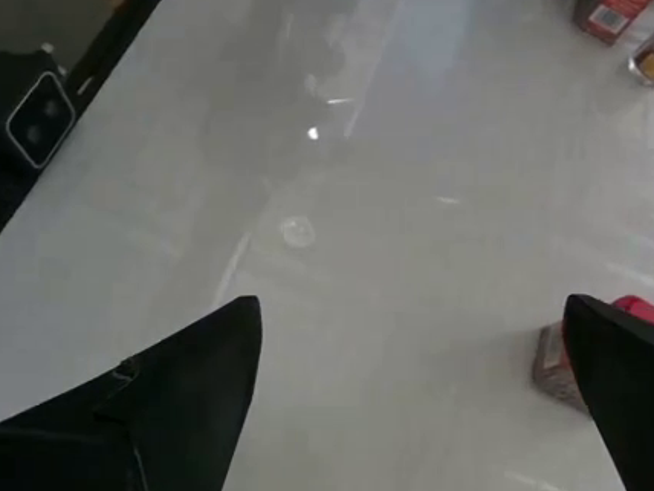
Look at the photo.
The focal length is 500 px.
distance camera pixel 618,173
39.5 centimetres
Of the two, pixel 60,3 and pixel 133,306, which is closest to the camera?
pixel 133,306
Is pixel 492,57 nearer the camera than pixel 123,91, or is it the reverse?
pixel 123,91
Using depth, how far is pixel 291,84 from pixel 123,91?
11.0 centimetres
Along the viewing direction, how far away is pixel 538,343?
32.4 centimetres
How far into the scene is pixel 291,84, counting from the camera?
36.0 centimetres
